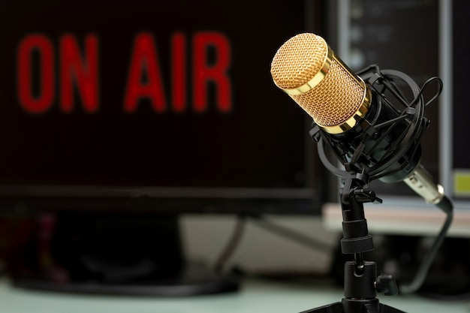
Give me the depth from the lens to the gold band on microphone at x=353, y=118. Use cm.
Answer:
It's roughly 78.8 centimeters from the lens.
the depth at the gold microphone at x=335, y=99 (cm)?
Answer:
Depth: 77.6 centimeters.
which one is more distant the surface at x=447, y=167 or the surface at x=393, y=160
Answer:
Looks like the surface at x=447, y=167.
